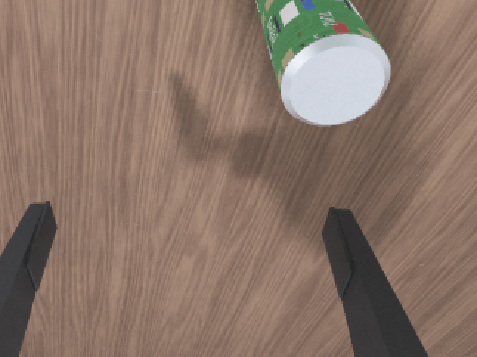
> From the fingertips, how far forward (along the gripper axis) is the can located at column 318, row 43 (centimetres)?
8.8 cm
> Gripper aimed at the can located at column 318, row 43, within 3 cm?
No
